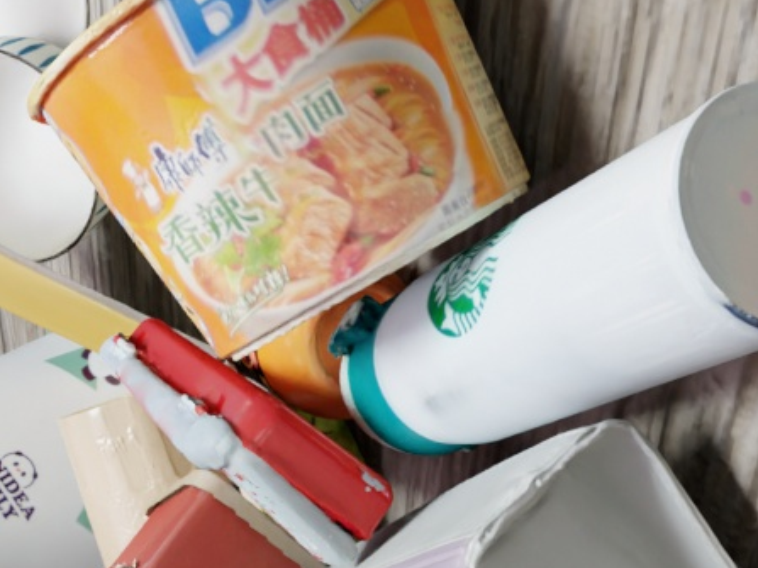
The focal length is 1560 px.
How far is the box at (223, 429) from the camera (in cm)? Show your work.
Endpoints: (103, 342), (363, 543)
Real size ≈ 13.6 cm
Apparent size = √((363 − 103)² + (543 − 342)²) = 329 px
Distance = focal length × real size / apparent size = 1560 × 13.6 / 329 = 64.5 cm
